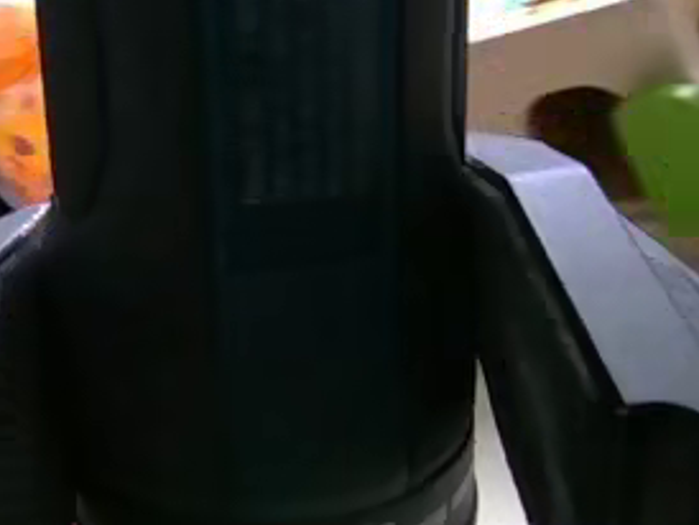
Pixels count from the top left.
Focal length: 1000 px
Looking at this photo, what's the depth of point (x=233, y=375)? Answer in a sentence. Point (x=233, y=375) sits about 7.8 cm away.
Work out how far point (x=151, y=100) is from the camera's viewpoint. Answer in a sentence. The camera is 6.8 cm from point (x=151, y=100).
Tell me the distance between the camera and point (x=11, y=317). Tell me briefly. Looks like 7.3 cm.
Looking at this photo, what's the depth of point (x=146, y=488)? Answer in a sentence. It's roughly 8.3 cm from the lens.
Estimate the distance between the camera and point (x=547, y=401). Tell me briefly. Approximately 7.1 cm.
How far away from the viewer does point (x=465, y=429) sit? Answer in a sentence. Its depth is about 9.0 cm.
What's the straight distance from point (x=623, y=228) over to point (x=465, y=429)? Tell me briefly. Close to 2.5 cm.
